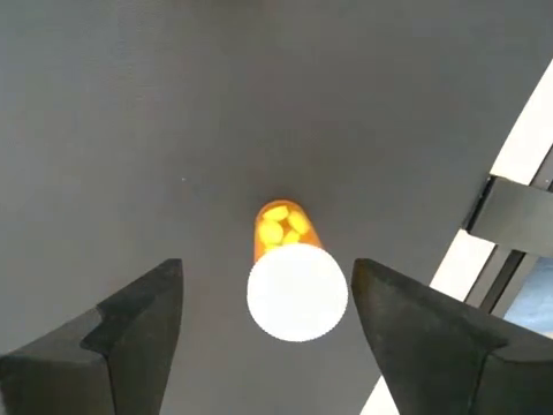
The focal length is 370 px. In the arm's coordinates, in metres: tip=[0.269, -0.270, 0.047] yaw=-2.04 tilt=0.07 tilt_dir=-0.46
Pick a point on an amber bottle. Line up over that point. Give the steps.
Amber bottle: at (292, 277)
Where the gripper would land: (265, 275)
Error right in the image ≈ 0.005 m
Error up in the image ≈ 0.007 m
Image right, in the arm's axes = (cos(yaw), sin(yaw)) = (cos(-2.04), sin(-2.04)) = (-0.452, -0.892)
Image up, in the arm's axes = (-sin(yaw), cos(yaw)) = (0.892, -0.452)
Move = error right * image right + error up * image up = 0.005 * (-0.452, -0.892) + 0.007 * (0.892, -0.452) = (0.004, -0.008) m
Goal = tip + move = (0.269, -0.270) + (0.004, -0.008) = (0.273, -0.278) m
Length of the move = sqrt(0.004^2 + (-0.008)^2) = 0.009 m
Lined up before moving (within 0.02 m)? 0.009 < 0.02, so yes
